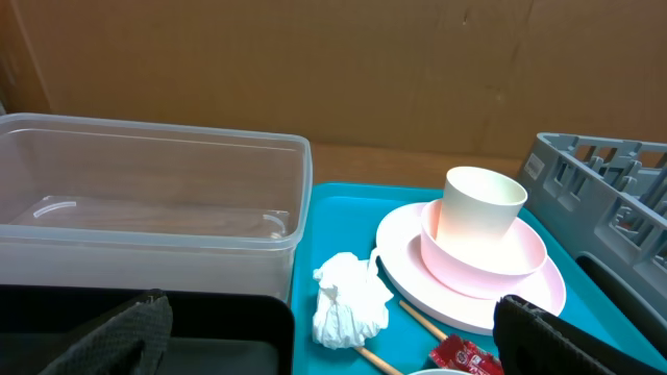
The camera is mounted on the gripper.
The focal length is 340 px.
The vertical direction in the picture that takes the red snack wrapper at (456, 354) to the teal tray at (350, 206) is up.
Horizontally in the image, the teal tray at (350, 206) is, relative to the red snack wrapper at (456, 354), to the left.
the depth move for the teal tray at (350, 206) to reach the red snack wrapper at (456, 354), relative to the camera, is closer
